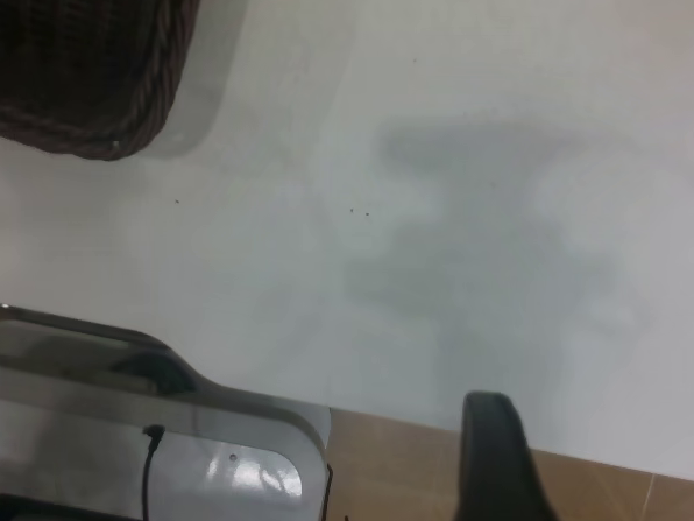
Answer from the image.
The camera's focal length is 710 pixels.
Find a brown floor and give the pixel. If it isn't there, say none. (607,497)
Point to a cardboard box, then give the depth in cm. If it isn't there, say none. none
